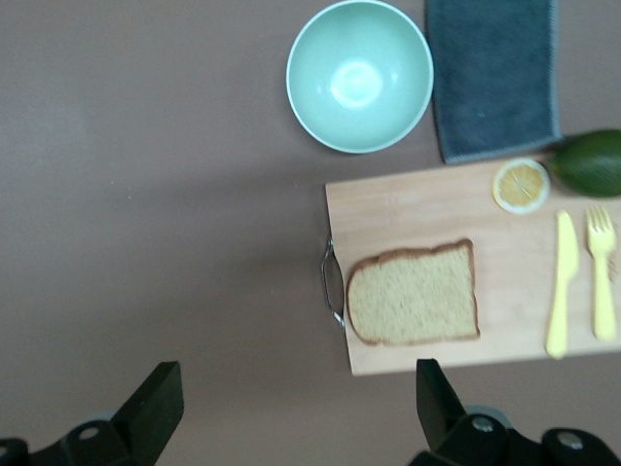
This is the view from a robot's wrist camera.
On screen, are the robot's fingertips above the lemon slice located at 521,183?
Nope
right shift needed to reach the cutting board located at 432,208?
Yep
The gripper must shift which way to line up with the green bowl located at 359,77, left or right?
Right
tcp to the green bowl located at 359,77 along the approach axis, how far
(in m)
Approximately 0.257 metres
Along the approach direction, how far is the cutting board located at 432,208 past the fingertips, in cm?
Approximately 27.4 centimetres
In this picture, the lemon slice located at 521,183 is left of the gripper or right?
Right
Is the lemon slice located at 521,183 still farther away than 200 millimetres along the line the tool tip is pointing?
Yep
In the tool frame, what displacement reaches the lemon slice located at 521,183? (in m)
0.219 metres right / 0.069 metres up / 0.261 metres forward
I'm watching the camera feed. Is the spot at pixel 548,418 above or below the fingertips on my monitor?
Below
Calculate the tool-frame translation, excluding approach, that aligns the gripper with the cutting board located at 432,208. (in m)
0.129 metres right / 0.042 metres up
